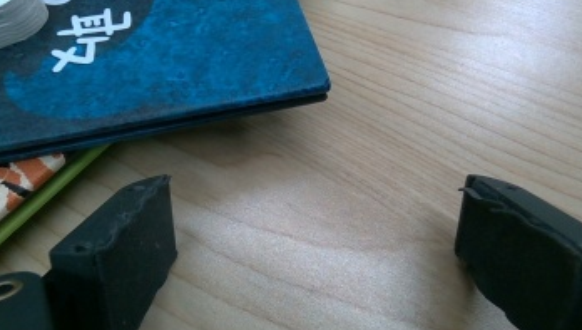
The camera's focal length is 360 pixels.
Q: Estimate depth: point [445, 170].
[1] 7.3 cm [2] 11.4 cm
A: [2]
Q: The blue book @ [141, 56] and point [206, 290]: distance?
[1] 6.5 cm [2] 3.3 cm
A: [1]
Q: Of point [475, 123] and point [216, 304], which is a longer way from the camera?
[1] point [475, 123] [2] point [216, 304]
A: [1]
